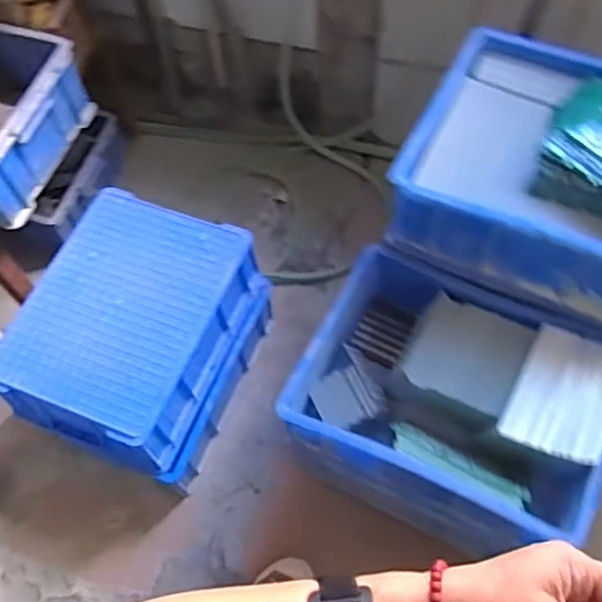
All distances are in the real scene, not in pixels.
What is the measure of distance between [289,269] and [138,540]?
715mm

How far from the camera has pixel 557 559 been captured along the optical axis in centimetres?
35.3

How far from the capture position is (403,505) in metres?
1.09

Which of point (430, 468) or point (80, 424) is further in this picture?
point (80, 424)

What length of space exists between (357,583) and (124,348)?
2.817 feet

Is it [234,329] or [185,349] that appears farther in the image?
[234,329]

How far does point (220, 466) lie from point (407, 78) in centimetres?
97.8

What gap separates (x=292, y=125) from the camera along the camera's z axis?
1.68 m

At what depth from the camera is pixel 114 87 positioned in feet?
5.54

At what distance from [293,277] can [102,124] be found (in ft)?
1.93

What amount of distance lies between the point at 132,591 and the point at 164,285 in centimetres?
61.4

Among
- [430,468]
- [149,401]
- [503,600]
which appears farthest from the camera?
[149,401]

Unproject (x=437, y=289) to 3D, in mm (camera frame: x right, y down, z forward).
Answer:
(229, -19, 1093)

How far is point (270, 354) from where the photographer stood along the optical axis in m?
1.54

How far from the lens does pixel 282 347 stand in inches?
61.74

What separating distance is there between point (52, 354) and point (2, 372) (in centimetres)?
8.9

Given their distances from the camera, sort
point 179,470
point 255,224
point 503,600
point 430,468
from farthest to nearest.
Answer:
point 255,224, point 179,470, point 430,468, point 503,600

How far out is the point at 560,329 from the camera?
1.02m

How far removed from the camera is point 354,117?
174.3 centimetres

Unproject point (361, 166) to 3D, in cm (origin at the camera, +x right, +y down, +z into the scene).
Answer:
(15.8, -35.2, 172.7)

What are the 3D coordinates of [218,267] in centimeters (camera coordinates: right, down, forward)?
(-15.5, -6.3, 123.0)

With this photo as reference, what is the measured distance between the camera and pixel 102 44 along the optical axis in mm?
1606

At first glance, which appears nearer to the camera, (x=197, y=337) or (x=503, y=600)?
(x=503, y=600)
